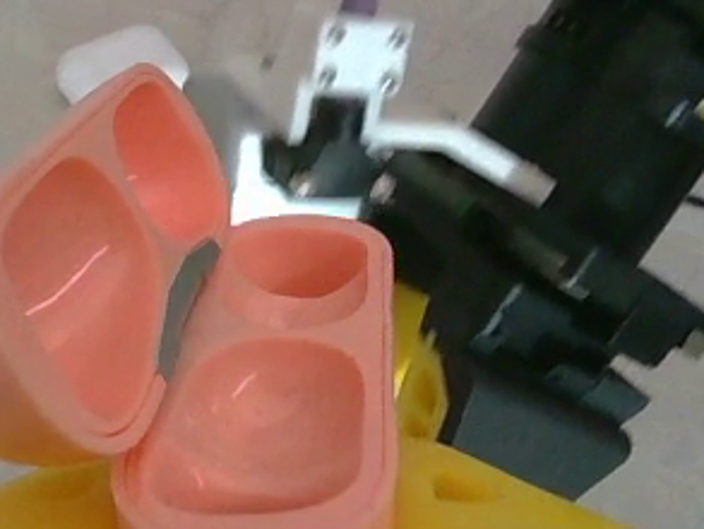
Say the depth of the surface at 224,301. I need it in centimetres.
9.3
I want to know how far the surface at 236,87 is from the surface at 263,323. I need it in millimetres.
122
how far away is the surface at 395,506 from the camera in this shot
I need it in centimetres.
7.4
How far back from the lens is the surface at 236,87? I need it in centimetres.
20.1
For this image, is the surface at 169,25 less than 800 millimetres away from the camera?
yes
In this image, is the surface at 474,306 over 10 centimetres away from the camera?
yes
